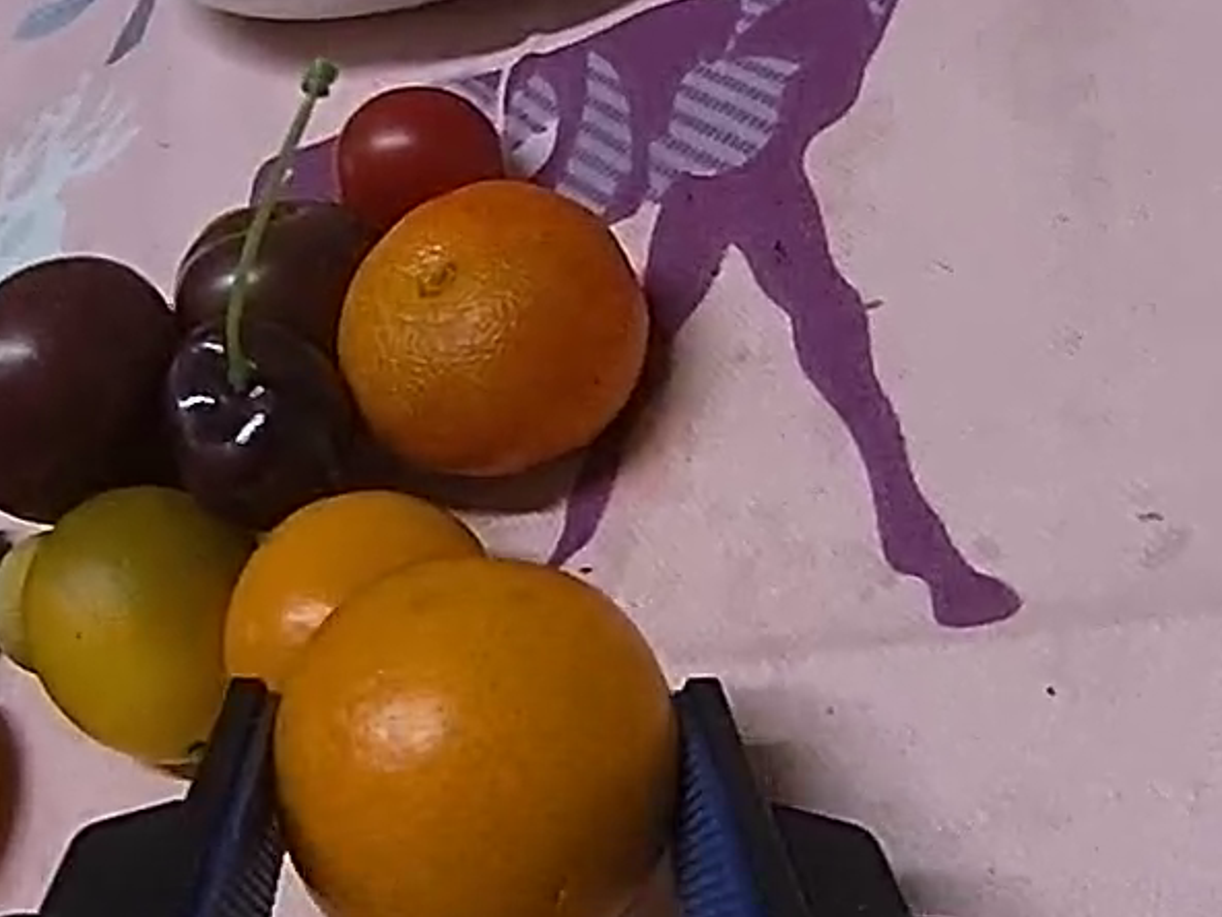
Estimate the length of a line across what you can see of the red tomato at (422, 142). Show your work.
Physical size ≈ 2.8 cm
Opposite edges: (337, 182), (483, 114)
Size in the image = √((483 − 337)² + (182 − 114)²) = 161 px
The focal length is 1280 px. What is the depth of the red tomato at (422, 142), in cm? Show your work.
Depth = focal length × physical size ÷ size in the image = 1280 × 2.8 ÷ 161 = 22.3 cm
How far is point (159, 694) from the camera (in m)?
0.16
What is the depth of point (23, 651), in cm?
19.2
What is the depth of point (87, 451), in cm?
17.7
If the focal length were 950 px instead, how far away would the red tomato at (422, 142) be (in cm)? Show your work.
Depth = focal length × physical size ÷ size in the image = 950 × 2.8 ÷ 161 = 16.5 cm
